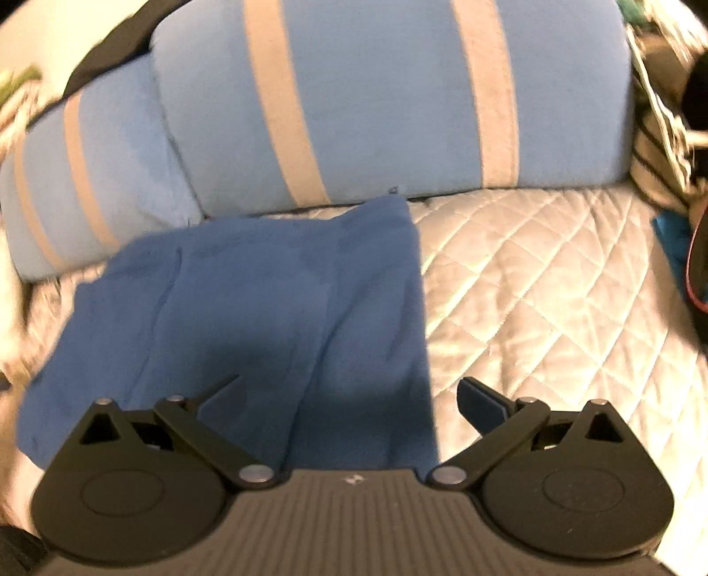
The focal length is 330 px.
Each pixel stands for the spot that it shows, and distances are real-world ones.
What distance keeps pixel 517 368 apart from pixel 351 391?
12.5 centimetres

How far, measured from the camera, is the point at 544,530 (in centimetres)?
3.6

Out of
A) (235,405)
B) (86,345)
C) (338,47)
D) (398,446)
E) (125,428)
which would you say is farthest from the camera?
(86,345)

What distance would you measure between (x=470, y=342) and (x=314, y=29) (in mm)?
336

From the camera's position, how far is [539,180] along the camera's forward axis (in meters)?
0.311

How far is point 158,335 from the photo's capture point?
0.294 meters

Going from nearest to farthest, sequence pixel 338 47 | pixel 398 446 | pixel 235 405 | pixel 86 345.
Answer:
pixel 235 405
pixel 398 446
pixel 338 47
pixel 86 345

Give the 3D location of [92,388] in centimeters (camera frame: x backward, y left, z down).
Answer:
(-26.8, 28.2, 9.8)

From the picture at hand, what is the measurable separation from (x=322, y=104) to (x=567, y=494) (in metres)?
0.358

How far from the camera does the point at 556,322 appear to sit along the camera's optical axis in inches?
8.94

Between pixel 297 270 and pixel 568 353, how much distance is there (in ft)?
0.808

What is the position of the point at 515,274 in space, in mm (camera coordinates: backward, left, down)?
(-258, -142, -22)

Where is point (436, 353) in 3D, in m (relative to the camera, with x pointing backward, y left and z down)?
(-0.255, -0.069, 0.043)

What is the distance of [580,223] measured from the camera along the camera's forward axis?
281 mm

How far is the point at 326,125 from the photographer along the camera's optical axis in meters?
0.315

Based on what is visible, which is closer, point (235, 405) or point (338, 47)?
point (235, 405)

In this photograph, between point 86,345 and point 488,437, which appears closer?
point 488,437

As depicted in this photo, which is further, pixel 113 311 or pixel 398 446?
pixel 113 311

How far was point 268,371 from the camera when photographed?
0.246 meters

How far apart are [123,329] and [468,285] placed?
36.9cm

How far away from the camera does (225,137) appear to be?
33.9cm

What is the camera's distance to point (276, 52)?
10.66 inches

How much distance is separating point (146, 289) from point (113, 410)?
1.063 ft
